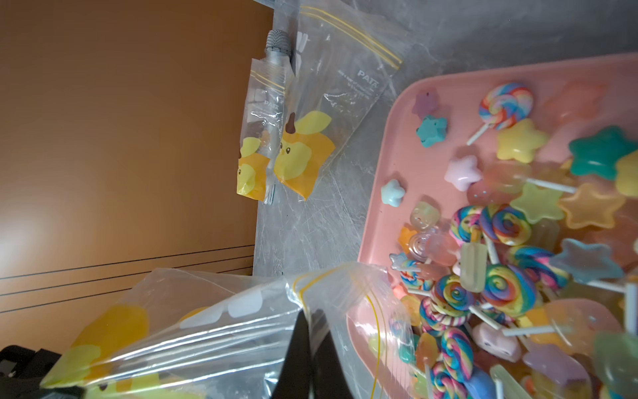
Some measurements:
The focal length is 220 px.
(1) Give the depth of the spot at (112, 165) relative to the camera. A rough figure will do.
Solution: ~0.46 meters
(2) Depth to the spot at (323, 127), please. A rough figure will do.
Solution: ~0.26 meters
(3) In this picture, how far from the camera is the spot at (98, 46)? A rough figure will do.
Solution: ~0.40 meters
